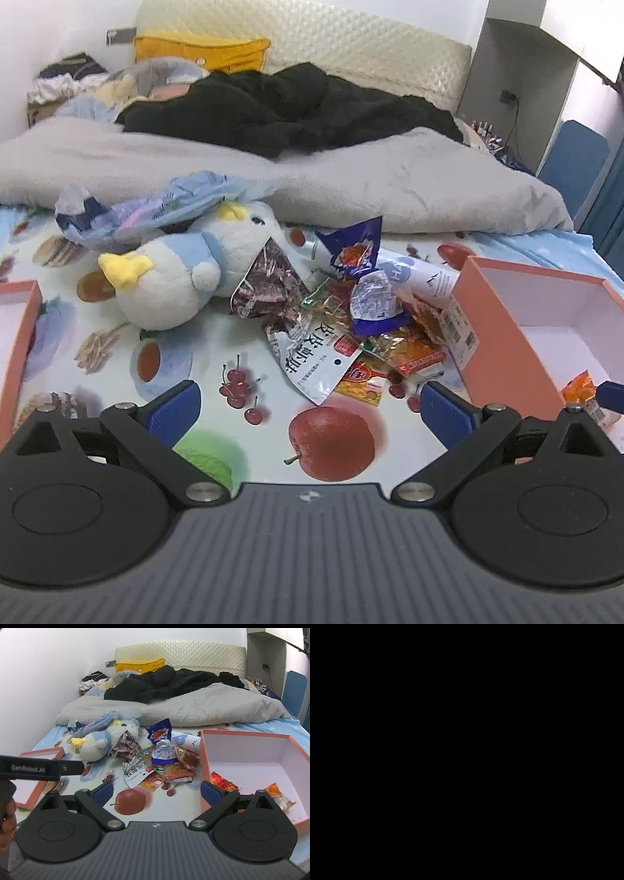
closer to viewer the surface at (185, 656) vs the pink box at (205, 752) = The pink box at (205, 752).
the surface at (58, 708) distance from viewpoint = 1.27 m.
farther-by the surface at (51, 720) vs the surface at (88, 786) = 0.79 m.
depth reading for the surface at (135, 695) = 0.76 m.
